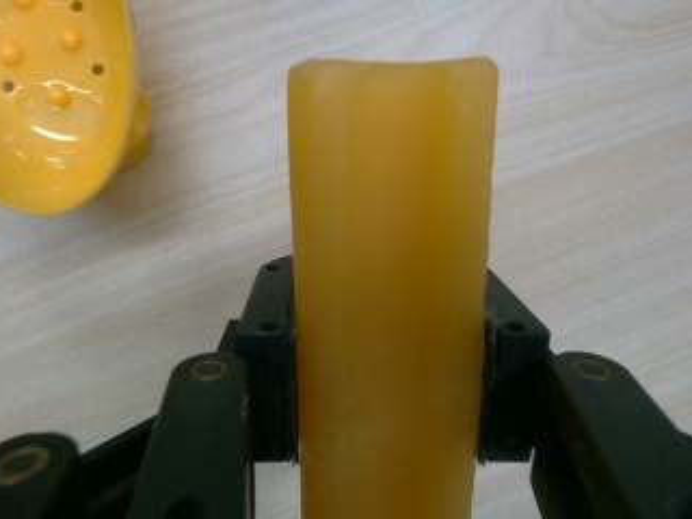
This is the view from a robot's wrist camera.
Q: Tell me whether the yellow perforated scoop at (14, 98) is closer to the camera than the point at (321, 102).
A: No
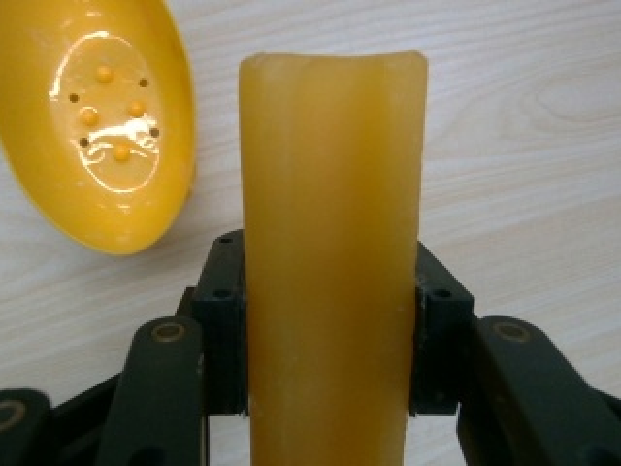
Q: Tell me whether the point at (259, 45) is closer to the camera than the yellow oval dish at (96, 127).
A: No
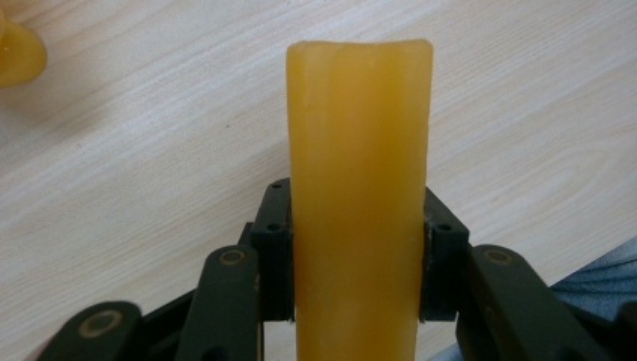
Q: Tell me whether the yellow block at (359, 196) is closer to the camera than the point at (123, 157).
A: Yes
